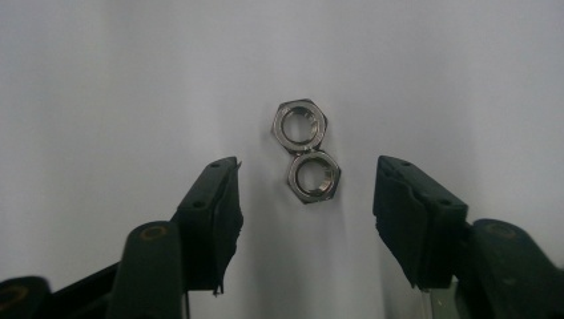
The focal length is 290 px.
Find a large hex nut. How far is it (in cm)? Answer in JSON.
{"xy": [302, 108], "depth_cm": 11.4}
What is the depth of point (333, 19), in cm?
12.2
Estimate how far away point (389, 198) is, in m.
0.09
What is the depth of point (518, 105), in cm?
12.6
